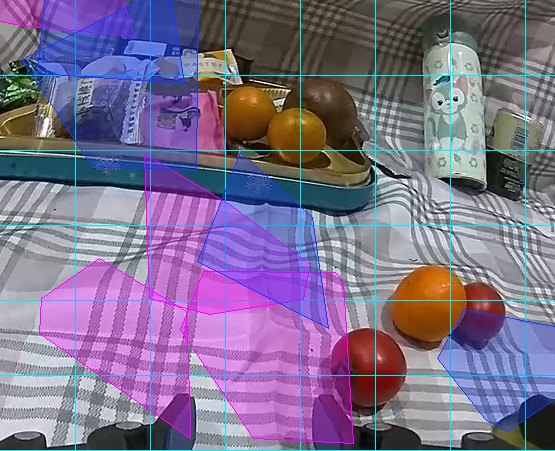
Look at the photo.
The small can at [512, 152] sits 450 mm from the camera.
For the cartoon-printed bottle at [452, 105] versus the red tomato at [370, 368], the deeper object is the cartoon-printed bottle.
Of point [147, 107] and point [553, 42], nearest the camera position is point [147, 107].
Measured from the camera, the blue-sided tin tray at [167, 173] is 296 mm away.
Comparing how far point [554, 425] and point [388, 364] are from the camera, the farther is point [388, 364].
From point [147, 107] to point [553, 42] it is 451 mm.
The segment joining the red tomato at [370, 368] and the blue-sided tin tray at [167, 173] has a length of 184 mm.
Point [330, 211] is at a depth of 329 mm.
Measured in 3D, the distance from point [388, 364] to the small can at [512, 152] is 366 mm.
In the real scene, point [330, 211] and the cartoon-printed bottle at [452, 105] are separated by 207 mm, point to point.
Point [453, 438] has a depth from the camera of 187 mm.
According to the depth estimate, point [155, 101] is 317 mm from the camera.
